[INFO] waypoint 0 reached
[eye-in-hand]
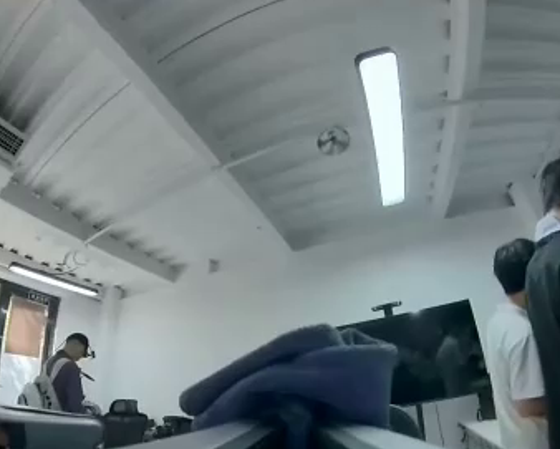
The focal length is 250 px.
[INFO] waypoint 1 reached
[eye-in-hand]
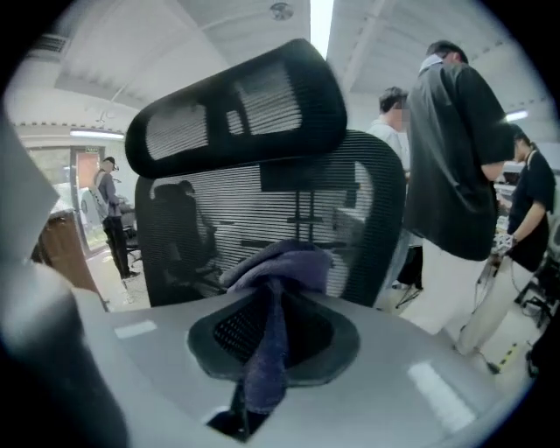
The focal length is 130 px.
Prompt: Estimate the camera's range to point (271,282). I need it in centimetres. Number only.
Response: 9.9

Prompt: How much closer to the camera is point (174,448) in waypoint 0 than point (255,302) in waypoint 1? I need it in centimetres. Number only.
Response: 2.9

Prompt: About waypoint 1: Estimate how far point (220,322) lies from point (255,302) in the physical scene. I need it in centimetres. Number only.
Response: 3.4

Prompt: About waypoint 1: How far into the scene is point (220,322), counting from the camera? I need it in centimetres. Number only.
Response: 5.3

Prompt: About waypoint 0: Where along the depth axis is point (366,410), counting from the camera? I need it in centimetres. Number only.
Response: 8.0

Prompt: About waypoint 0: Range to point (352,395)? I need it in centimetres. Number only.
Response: 8.3

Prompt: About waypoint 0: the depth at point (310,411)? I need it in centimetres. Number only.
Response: 8.3

